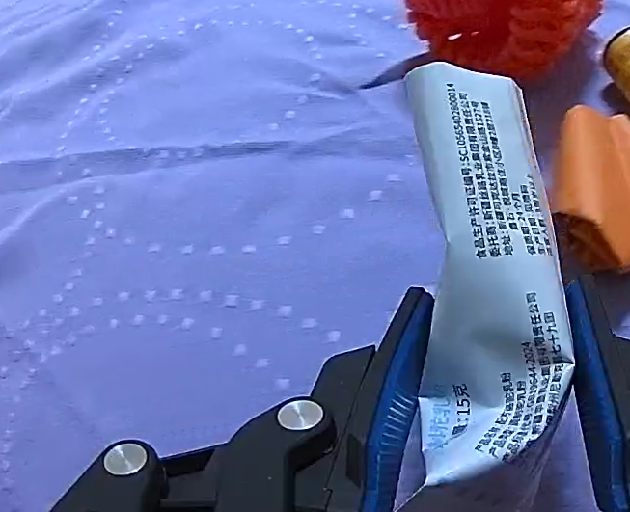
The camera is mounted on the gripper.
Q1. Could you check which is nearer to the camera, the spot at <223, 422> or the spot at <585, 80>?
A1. Closer: the spot at <223, 422>

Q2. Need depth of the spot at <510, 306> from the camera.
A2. It's roughly 9.7 centimeters from the lens.

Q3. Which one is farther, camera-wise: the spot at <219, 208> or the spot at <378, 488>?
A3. It would be the spot at <219, 208>.

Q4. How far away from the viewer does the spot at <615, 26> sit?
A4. I'd say 20.2 centimeters.

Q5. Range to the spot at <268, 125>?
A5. 21.2 centimeters from the camera.

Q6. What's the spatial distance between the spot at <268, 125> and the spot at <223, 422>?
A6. That's roughly 10.9 centimeters.

